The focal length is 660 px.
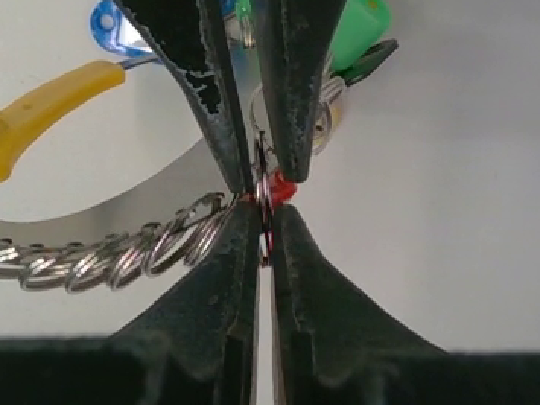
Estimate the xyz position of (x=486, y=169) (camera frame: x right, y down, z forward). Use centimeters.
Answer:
(9.9, -1.5, 29.7)

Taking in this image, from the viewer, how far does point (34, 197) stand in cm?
27.5

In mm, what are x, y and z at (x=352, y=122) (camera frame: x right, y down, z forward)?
(35, -35, 280)

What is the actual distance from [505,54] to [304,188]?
0.10 meters

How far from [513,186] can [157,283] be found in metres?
0.17

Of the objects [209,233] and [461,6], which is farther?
[461,6]

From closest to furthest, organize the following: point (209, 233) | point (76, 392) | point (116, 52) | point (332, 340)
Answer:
point (76, 392)
point (332, 340)
point (209, 233)
point (116, 52)

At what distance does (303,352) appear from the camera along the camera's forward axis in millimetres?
76

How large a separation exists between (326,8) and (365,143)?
7.47 inches

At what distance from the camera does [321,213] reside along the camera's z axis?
0.29 meters

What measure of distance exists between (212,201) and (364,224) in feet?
0.52

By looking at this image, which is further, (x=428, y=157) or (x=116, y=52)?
(x=428, y=157)

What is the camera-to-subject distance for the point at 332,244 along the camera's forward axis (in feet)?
0.99

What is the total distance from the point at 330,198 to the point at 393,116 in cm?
4.5

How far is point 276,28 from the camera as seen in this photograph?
0.331 ft

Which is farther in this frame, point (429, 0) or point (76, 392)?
point (429, 0)

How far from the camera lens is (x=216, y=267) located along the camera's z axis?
10.9 cm

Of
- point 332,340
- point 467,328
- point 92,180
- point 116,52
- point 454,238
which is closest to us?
point 332,340

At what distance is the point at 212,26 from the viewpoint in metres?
0.10

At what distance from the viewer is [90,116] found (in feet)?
0.86

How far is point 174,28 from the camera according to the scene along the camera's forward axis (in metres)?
0.10

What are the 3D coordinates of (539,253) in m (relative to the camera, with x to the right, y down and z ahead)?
(0.131, 0.024, 0.319)

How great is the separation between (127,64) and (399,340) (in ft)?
0.64
